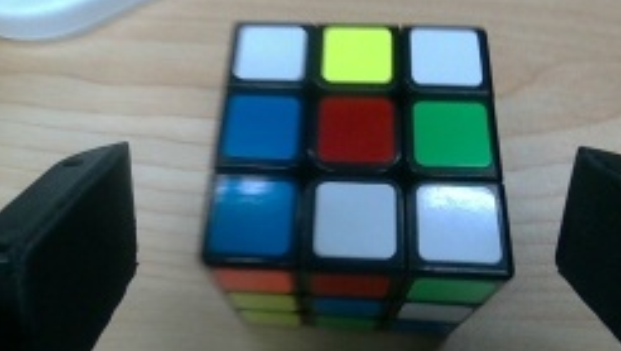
> Tell me if the spot at (437, 94) is farther away than the spot at (213, 349).
no
> depth of the spot at (296, 61)
Tell me briefly.
It's about 11.6 cm away.
> need distance the spot at (296, 61) to the spot at (437, 94)
Tell me briefly.
Roughly 3.0 cm in a straight line.
> What is the distance between the camera and the spot at (609, 165)? Tell me briefly.
Maybe 8.7 cm.
> How much more distant from the viewpoint is the spot at (281, 11) than the spot at (177, 296)? Tell me briefly.
Around 4.3 cm deeper.
> Give the depth of the spot at (271, 344) relative to the camera. Tell me briefly.
14.6 cm or so.
> how far is the spot at (609, 165) from the spot at (271, 344) in real life
Tell me briefly.
My estimate is 9.4 cm.
